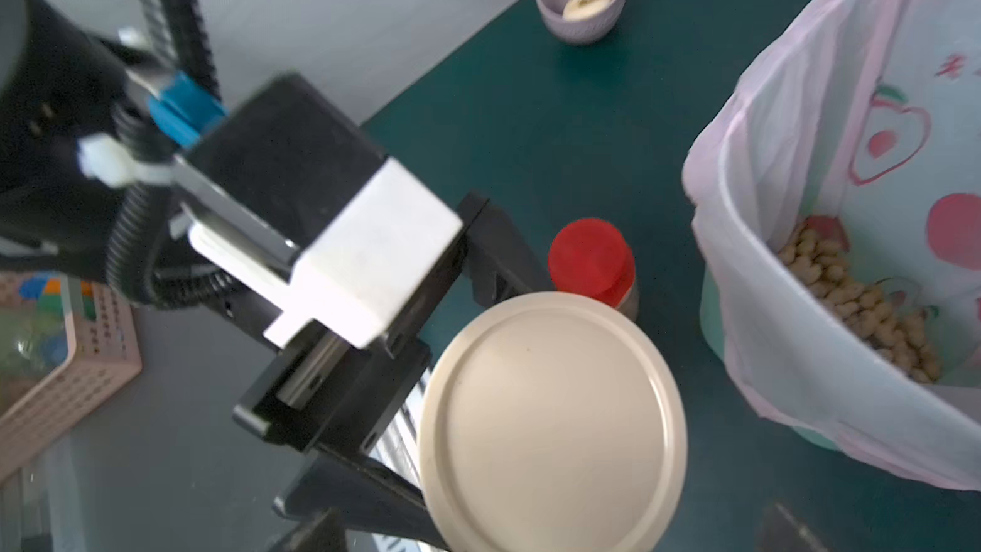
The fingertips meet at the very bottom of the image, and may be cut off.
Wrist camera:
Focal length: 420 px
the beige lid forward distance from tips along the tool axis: 26mm.
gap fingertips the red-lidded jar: 260mm.
